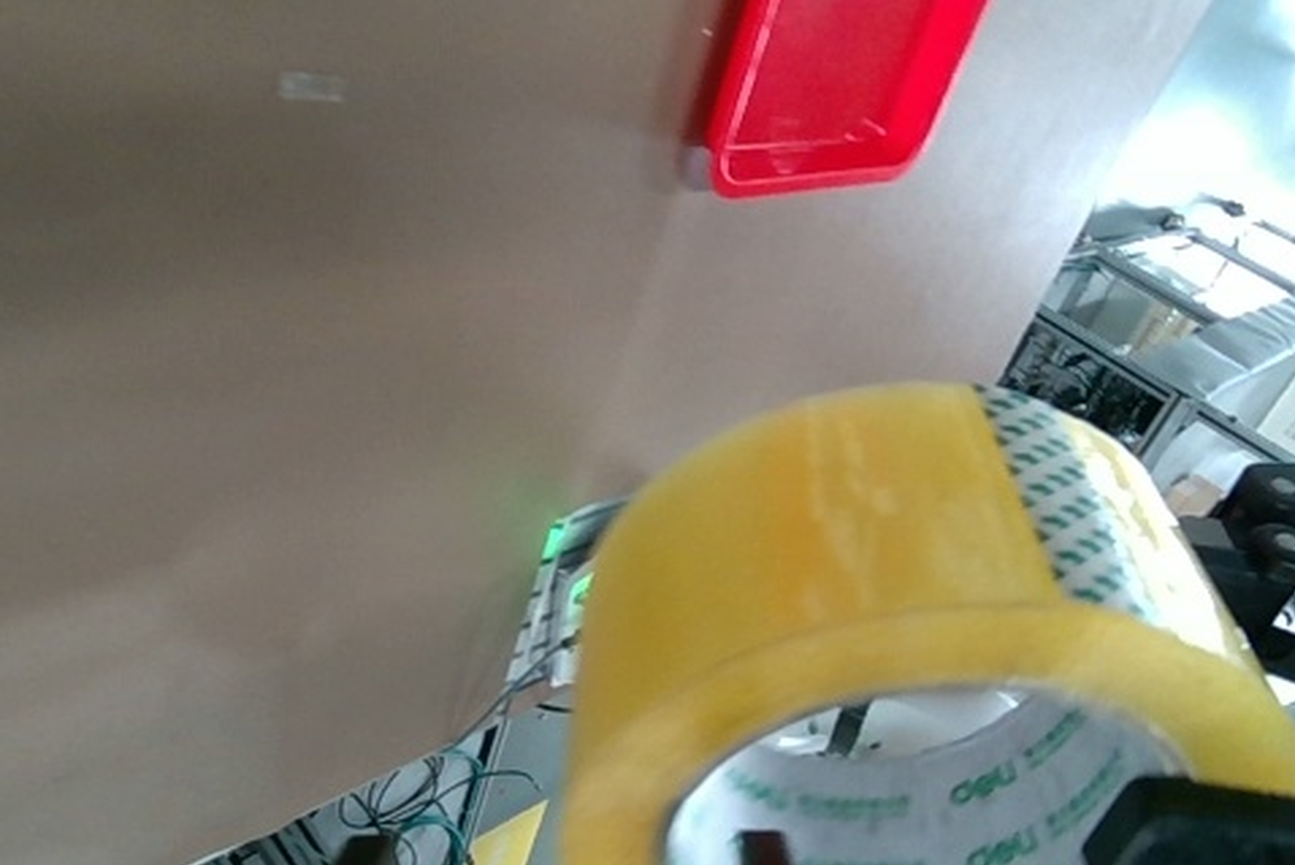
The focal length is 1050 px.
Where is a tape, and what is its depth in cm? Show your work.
Pixel: (900, 641)
Edges: (576, 703), (1272, 695)
Apparent size = √((1272 − 576)² + (703 − 695)²) = 696 px
Actual size ≈ 13.7 cm
Depth = focal length × actual size ÷ apparent size = 1050 × 13.7 ÷ 696 = 20.7 cm
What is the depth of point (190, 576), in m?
0.65
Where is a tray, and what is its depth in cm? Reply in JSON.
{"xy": [871, 1], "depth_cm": 75.6}
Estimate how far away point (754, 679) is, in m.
0.20
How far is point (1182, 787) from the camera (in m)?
0.21
